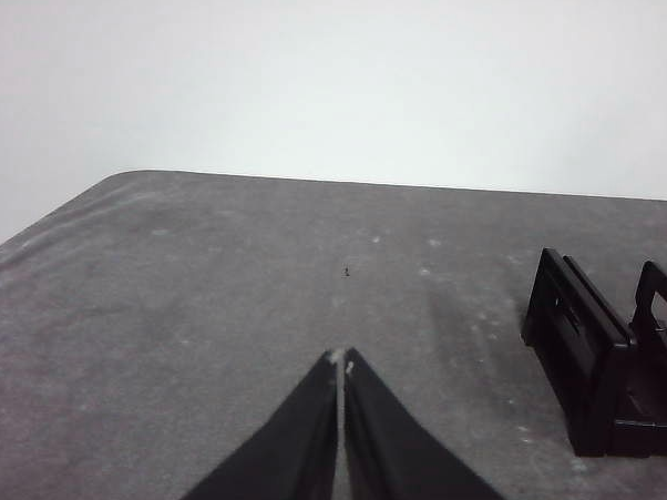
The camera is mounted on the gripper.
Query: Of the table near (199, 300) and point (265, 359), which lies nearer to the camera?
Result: point (265, 359)
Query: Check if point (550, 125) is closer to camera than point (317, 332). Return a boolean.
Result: false
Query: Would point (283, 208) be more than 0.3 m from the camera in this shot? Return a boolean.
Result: true
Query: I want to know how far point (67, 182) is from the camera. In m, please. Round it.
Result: about 0.78 m
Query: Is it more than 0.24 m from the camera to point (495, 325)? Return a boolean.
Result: true
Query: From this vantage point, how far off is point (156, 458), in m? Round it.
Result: about 0.28 m
